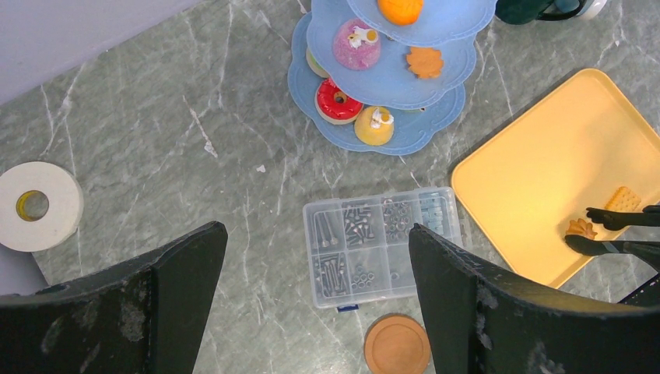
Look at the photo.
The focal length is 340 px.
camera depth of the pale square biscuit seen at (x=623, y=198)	490 millimetres
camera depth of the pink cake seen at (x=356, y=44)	361 millimetres
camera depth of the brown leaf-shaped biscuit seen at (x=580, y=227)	456 millimetres
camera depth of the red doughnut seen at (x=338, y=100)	468 millimetres
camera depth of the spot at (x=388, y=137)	469 millimetres
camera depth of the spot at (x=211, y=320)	451 millimetres
